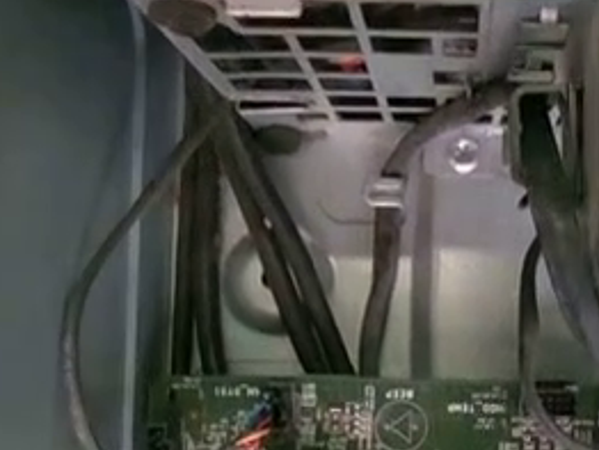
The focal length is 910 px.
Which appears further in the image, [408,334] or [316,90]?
[408,334]

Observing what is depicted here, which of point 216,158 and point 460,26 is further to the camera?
point 216,158

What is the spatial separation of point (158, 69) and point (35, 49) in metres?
0.06

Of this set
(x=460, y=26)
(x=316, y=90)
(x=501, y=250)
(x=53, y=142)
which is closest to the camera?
(x=460, y=26)

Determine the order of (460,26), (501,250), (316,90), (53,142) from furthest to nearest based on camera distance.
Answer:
(501,250)
(316,90)
(53,142)
(460,26)

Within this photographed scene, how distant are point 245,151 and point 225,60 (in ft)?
0.16

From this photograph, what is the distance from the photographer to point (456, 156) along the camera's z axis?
0.23 metres

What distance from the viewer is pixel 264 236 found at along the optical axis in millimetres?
230

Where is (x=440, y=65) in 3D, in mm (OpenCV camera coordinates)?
(28, -31, 178)

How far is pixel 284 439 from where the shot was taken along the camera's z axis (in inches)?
8.45

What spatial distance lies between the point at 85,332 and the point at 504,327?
0.10 m

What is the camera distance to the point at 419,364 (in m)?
0.23

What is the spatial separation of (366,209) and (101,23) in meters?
0.08

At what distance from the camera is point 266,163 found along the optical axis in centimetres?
24.2

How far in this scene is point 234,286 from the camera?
23.8 cm

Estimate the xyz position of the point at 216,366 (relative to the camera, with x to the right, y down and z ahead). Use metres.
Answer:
(-0.020, 0.035, 0.230)

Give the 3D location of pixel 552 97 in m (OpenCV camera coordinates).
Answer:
(0.044, -0.022, 0.156)

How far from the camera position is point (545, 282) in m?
0.22

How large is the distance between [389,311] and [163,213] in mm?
62

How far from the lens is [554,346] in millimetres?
219

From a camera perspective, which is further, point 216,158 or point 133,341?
point 216,158

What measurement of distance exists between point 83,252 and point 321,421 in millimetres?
66

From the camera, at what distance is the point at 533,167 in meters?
0.15
